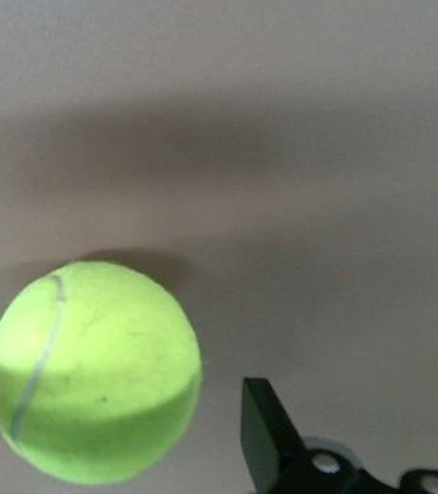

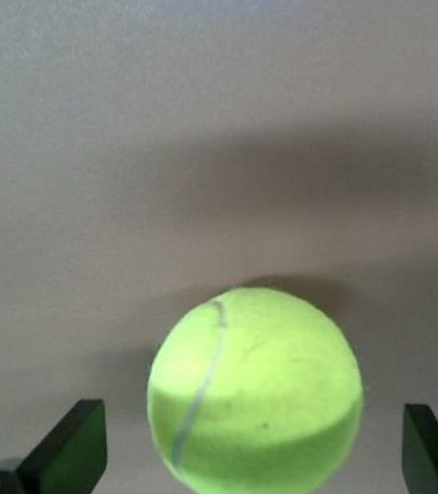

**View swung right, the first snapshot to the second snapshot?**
No

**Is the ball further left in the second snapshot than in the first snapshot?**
No

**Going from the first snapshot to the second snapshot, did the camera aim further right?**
No

